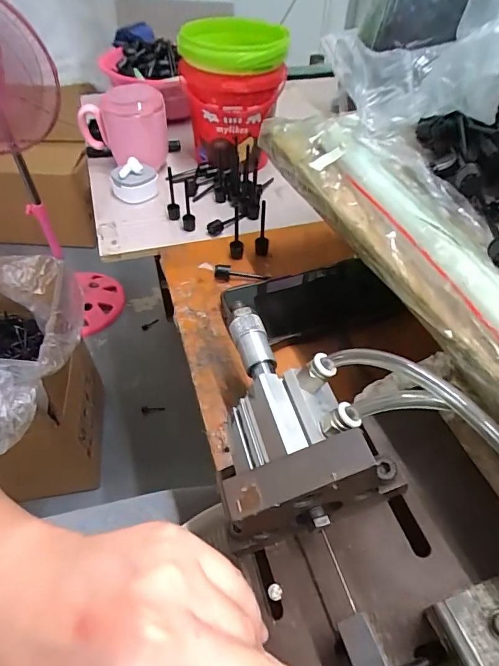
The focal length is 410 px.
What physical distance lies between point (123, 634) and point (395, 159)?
0.312 m

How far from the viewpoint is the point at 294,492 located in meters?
0.181

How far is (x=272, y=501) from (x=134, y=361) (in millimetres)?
1102

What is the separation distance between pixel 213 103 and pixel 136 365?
866 millimetres

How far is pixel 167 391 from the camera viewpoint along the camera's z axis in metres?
1.149

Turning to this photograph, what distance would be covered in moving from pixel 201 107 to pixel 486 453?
483mm

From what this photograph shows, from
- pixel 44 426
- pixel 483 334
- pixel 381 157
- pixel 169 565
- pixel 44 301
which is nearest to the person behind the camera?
pixel 169 565

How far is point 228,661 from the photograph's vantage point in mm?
139

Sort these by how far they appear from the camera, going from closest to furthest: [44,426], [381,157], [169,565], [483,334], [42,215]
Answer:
[169,565]
[483,334]
[381,157]
[44,426]
[42,215]

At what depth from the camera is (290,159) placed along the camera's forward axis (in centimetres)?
32.6

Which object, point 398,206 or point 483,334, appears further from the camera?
point 398,206

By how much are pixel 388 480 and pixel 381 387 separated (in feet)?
0.302

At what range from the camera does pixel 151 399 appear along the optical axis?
1138 mm

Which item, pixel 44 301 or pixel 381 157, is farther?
pixel 44 301

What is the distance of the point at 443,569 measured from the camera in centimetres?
20.9

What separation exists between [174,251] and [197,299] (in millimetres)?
88

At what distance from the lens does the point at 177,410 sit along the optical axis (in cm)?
112.5

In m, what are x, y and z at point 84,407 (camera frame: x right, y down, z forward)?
(-0.370, 0.166, 0.910)

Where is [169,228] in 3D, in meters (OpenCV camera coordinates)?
(-0.095, -0.123, 0.483)

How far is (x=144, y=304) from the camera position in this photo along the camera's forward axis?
1363 millimetres

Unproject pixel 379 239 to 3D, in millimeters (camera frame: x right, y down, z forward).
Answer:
(79, -57, 247)

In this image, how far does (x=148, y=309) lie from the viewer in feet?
4.461
